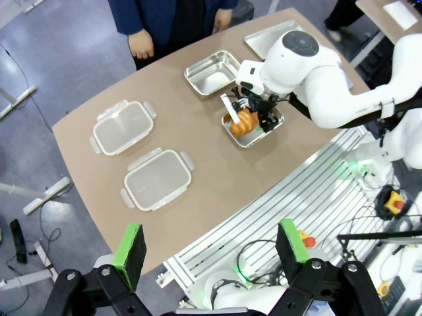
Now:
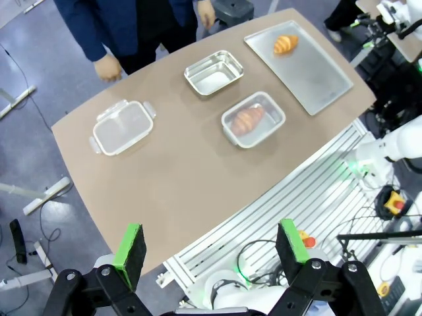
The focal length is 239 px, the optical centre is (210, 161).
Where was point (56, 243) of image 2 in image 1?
[56, 243]
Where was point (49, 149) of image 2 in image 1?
[49, 149]
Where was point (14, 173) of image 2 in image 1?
[15, 173]
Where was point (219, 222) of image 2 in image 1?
[219, 222]
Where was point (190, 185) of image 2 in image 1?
[190, 185]
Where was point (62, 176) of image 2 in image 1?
[63, 175]
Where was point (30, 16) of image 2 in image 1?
[30, 16]
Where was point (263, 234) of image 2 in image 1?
[263, 233]
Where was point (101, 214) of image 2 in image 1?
[102, 214]
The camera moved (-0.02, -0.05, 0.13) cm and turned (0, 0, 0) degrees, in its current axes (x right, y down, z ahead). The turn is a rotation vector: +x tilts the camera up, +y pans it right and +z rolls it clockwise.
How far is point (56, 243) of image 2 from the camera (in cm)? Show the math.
Same point in image 1: (56, 243)
Lens distortion: too large to triangulate
Estimated depth ~ 141.1 cm
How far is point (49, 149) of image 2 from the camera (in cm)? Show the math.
Same point in image 1: (49, 149)
Lens distortion: too large to triangulate
Estimated depth ~ 156.1 cm
